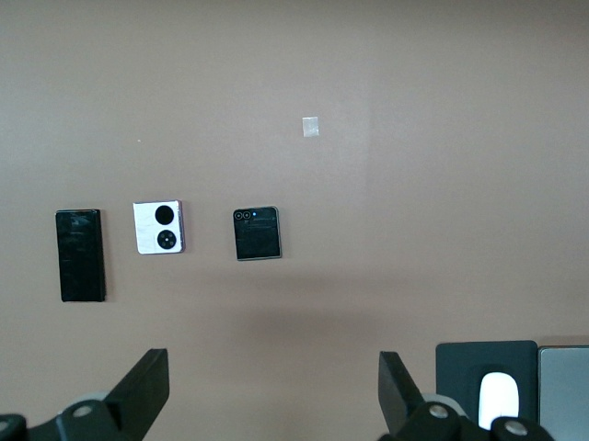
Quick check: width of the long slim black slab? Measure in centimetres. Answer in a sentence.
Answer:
Measured across, the long slim black slab comes to 7.6 centimeters.
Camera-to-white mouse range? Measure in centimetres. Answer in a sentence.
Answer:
Seen from the camera, the white mouse lies at a depth of 56.9 centimeters.
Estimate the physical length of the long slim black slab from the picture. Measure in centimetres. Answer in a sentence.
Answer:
Based on the photo, the length of the long slim black slab is estimated at 15.6 centimeters.
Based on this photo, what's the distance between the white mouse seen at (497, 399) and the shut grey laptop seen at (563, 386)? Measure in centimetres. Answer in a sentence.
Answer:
The white mouse and the shut grey laptop sit about 10.7 centimeters from each other.
